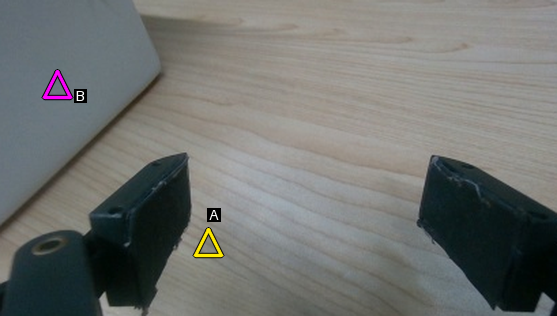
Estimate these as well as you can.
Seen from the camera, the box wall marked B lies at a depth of 14.9 centimeters.
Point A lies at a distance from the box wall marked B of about 11.3 centimeters.
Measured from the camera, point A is 12.8 centimeters away.
